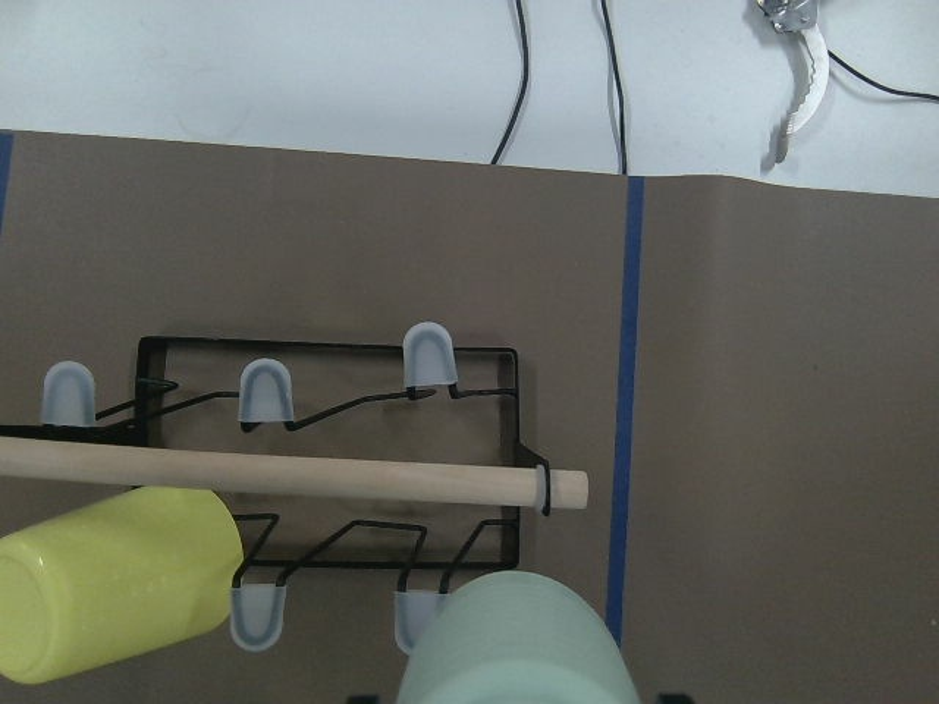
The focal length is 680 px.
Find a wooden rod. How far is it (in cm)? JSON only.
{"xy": [24, 458], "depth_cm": 24.1}
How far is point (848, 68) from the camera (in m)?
0.553
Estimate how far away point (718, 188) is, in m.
0.436
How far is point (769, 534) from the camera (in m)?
0.422
